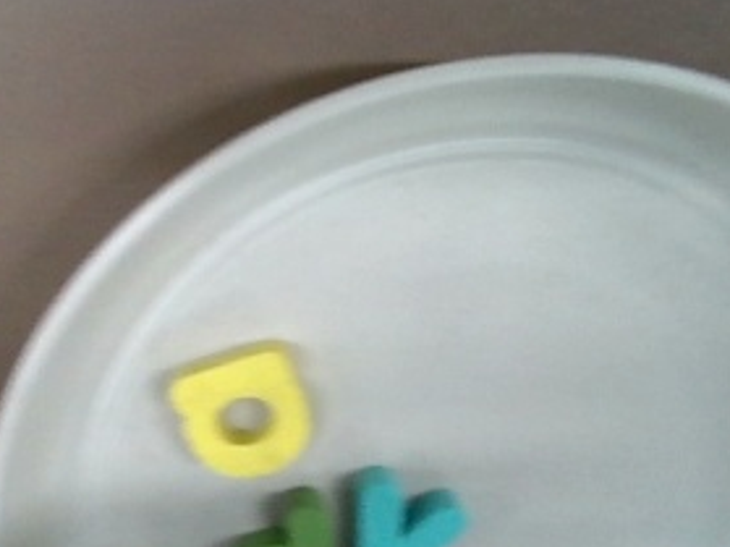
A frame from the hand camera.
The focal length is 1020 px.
Prompt: the camera and point <569, 294> less than 30 centimeters apart? Answer yes or no.
Response: Yes

Prompt: the camera and point <590, 210> less than 25 centimeters apart? Answer yes or no.
Response: Yes

Prompt: the camera and point <194, 202> less than 8.3 centimeters apart? Answer yes or no.
Response: No

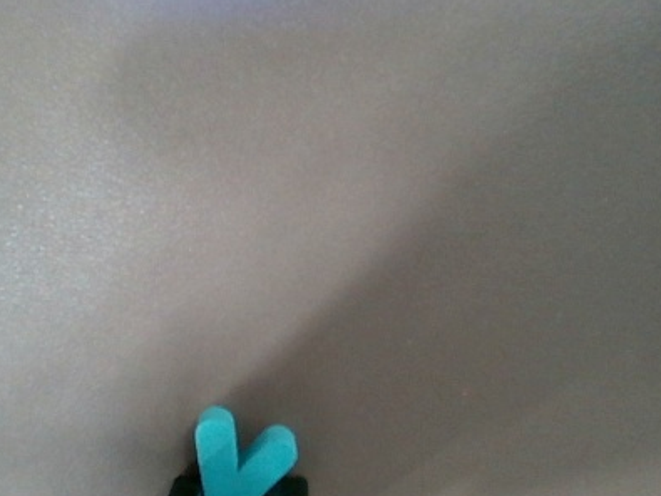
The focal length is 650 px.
Prompt: the camera and point <313, 377> less than 10 centimeters apart? Answer yes or no.
Response: No

Prompt: the camera and point <293, 342> less than 29 centimeters apart? Answer yes or no.
Response: Yes

Prompt: the camera and point <379, 461> less than 23 centimeters apart? Answer yes or no.
Response: Yes

